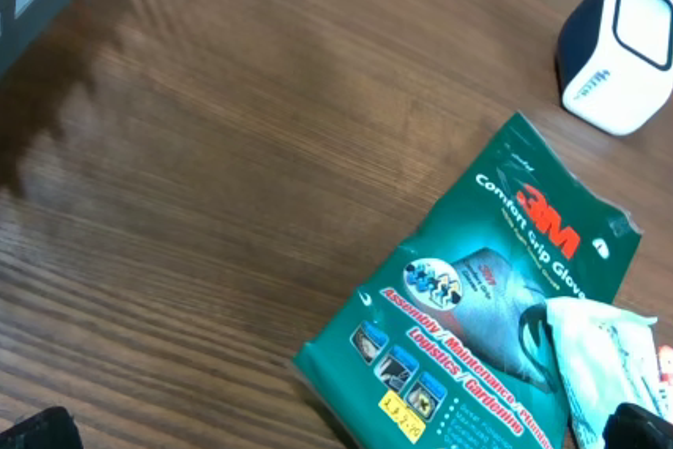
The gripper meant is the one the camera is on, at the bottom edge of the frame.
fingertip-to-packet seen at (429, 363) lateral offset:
0.04 metres right
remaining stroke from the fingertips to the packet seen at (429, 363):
0.12 metres
